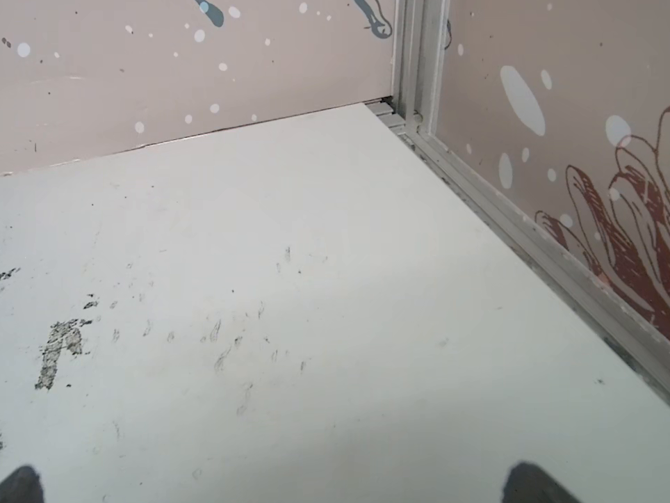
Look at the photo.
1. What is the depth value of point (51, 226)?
13.3 inches
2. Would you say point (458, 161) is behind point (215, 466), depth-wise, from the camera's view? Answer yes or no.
Yes
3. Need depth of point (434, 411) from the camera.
9.3 inches
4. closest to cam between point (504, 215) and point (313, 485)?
Point (313, 485)
